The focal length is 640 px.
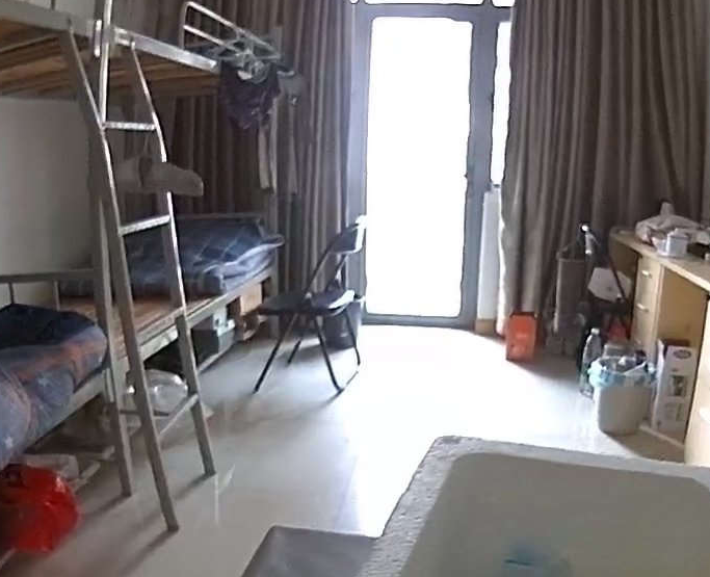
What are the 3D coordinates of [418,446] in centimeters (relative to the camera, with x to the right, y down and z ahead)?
(23.7, 59.5, 235.9)

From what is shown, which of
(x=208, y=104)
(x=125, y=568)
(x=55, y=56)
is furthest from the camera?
(x=208, y=104)

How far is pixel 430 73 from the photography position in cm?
373.1

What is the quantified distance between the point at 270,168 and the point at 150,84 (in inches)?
33.91

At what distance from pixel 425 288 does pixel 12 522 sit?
114.40 inches

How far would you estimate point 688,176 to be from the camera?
3.388 m

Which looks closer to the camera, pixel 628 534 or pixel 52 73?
pixel 628 534

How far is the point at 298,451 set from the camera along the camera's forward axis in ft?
7.596

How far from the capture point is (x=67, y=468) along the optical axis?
1.904 m

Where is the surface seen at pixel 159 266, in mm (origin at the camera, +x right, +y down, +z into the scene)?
(-931, -127, 2967)

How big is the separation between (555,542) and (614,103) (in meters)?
3.625

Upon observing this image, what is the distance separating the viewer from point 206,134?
12.536 ft

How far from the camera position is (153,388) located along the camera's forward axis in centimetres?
225.6

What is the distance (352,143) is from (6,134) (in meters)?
1.967

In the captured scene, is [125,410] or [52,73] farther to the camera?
[52,73]

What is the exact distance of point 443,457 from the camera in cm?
32.1

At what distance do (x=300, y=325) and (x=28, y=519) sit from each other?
2177 mm

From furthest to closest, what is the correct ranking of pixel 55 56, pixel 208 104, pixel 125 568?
pixel 208 104 → pixel 55 56 → pixel 125 568

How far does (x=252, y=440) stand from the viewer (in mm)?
2403

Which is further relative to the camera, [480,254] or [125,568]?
[480,254]

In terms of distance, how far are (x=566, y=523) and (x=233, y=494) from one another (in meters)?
1.834

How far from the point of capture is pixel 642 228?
295.1 centimetres

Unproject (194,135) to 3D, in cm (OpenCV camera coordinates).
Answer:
(-99.9, -96.9, 383.7)
